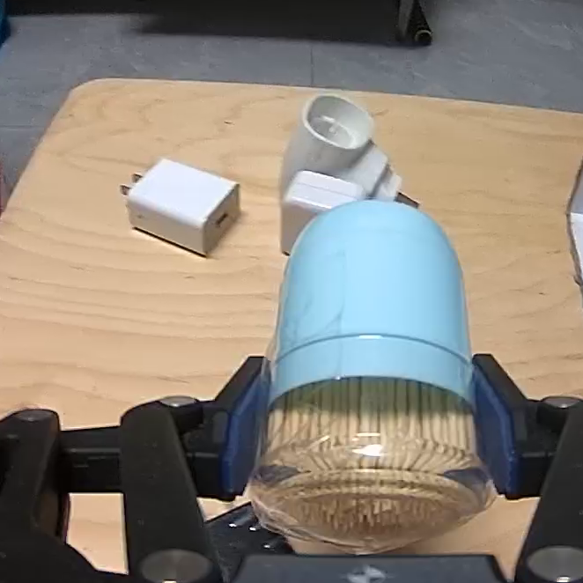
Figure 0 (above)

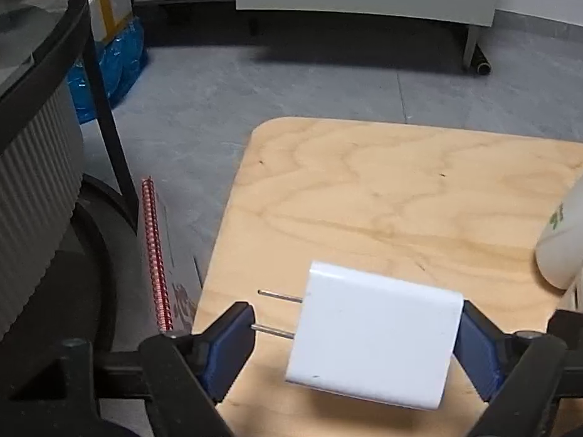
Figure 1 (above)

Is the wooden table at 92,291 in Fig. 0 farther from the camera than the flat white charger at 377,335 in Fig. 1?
Yes.
